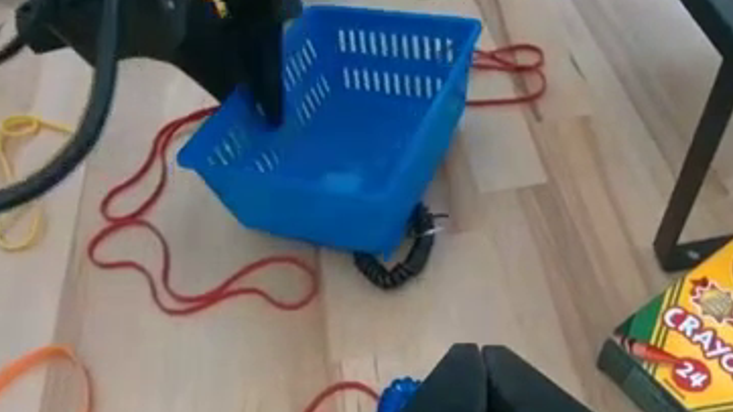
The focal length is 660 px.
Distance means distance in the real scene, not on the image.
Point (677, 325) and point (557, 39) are 10.0in apart.
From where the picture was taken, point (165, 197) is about 15.8in away.
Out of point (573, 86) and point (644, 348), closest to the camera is point (644, 348).
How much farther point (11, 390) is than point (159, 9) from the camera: 2.0in.
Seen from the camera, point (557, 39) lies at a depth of 18.2in.
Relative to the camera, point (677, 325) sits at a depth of 10.7in.
